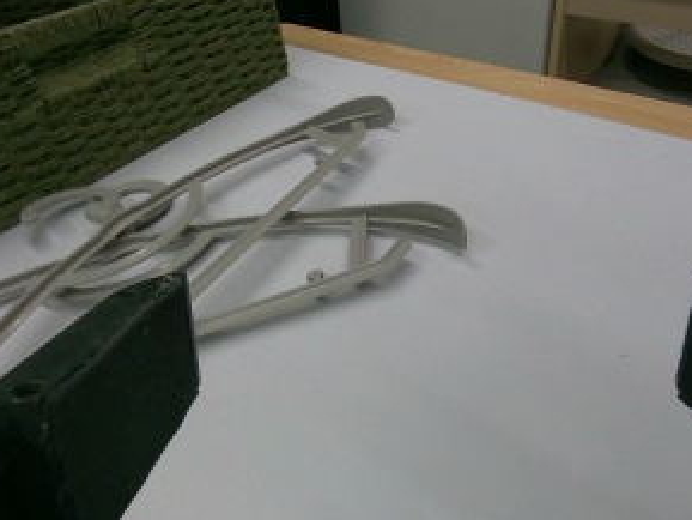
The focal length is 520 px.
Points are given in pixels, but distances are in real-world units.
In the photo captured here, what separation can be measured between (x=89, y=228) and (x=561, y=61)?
1.421 metres

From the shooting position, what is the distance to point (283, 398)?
0.856ft

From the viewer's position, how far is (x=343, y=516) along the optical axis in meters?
0.215

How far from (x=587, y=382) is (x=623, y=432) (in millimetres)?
28

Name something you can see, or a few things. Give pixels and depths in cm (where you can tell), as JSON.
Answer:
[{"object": "crossed hangers", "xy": [278, 197]}, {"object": "basket", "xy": [63, 80], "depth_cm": 39.7}]

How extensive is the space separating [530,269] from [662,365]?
0.087 m

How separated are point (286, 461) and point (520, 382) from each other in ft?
0.382

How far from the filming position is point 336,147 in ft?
1.366

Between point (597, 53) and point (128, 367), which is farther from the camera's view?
point (597, 53)

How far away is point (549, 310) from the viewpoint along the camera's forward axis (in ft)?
0.906

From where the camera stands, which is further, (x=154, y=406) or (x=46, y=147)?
(x=46, y=147)

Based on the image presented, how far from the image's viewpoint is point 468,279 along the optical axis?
301mm

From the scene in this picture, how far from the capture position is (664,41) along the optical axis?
1558 millimetres

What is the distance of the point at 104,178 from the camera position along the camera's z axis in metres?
0.446

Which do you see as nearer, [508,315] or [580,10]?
[508,315]

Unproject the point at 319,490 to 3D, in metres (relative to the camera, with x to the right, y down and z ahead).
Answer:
(-0.011, 0.099, 0.225)

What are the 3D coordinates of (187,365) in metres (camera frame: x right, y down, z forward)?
(-0.027, 0.018, 0.091)

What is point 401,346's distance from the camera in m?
0.273
